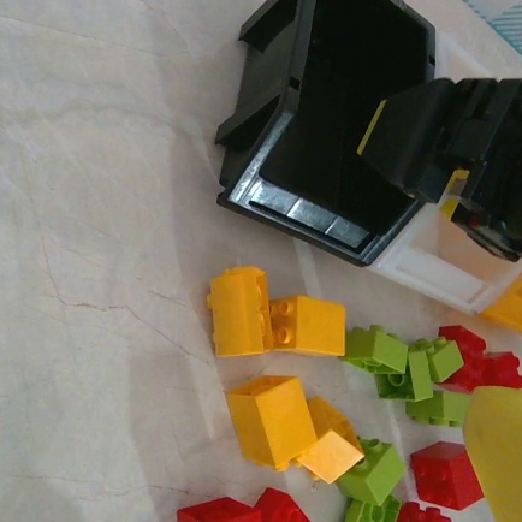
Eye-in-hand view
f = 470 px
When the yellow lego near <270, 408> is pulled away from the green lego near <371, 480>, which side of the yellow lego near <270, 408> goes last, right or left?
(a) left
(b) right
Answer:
b
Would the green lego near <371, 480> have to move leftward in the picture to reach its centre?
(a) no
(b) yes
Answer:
b
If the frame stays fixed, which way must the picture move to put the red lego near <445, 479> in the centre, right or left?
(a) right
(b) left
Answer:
b
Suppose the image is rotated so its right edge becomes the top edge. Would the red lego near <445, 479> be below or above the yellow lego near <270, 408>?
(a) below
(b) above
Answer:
b
